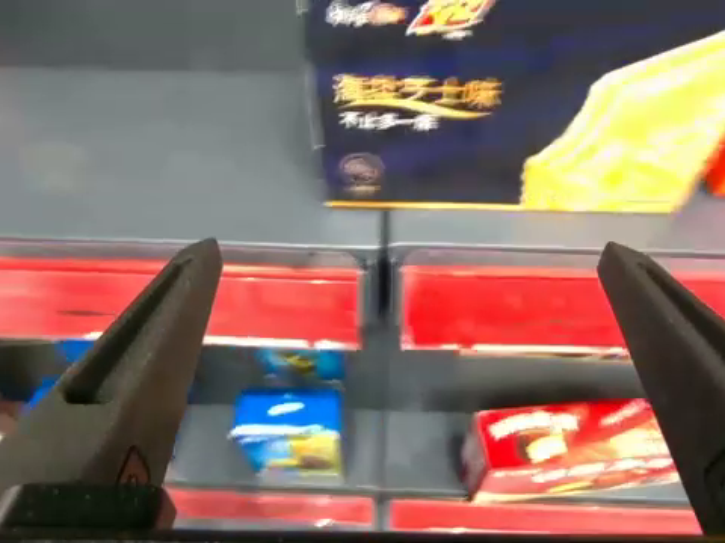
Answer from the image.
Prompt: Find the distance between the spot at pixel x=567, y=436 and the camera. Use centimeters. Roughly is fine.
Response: 45 cm

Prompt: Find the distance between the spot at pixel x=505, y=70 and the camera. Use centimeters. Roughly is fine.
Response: 17 cm

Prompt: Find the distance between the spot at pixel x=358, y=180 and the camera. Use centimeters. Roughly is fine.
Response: 22 cm

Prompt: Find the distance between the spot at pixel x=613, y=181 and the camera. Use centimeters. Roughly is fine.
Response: 21 cm

